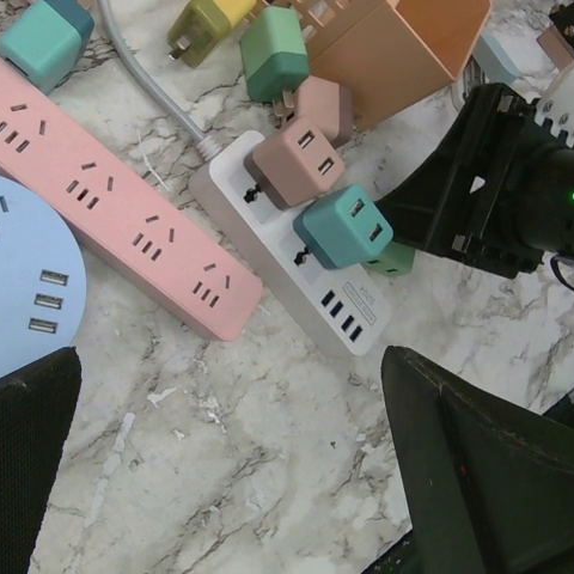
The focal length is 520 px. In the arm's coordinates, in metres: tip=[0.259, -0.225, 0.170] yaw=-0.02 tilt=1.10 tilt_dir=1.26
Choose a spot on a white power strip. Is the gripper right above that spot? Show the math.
White power strip: at (334, 301)
Going straight down, the gripper lands at: (99, 365)
Offset right in the picture ≈ 0.139 m
Offset up in the picture ≈ 0.040 m
Picture right, in the arm's axes = (cos(yaw), sin(yaw)) = (cos(-0.02), sin(-0.02)) = (1.000, -0.020)
Picture up, in the arm's axes = (-sin(yaw), cos(yaw)) = (0.020, 1.000)
Move = offset right * picture right + offset up * picture up = 0.139 * (1.000, -0.020) + 0.040 * (0.020, 1.000) = (0.140, 0.037) m
New position = tip + move = (0.259, -0.225) + (0.140, 0.037) = (0.399, -0.188) m
Length of the move = sqrt(0.140^2 + 0.037^2) = 0.145 m
Lined up (within 0.02 m)? 0.145 >= 0.02, so no
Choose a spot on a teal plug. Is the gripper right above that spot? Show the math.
Teal plug: at (344, 230)
Going straight down, the gripper lands at: (99, 365)
Offset right in the picture ≈ 0.115 m
Offset up in the picture ≈ 0.073 m
Picture right, in the arm's axes = (cos(yaw), sin(yaw)) = (cos(-0.02), sin(-0.02)) = (1.000, -0.020)
Picture up, in the arm's axes = (-sin(yaw), cos(yaw)) = (0.020, 1.000)
Move = offset right * picture right + offset up * picture up = 0.115 * (1.000, -0.020) + 0.073 * (0.020, 1.000) = (0.116, 0.071) m
New position = tip + move = (0.259, -0.225) + (0.116, 0.071) = (0.375, -0.154) m
Length of the move = sqrt(0.116^2 + 0.071^2) = 0.136 m
Lined up (within 0.02 m)? 0.136 >= 0.02, so no
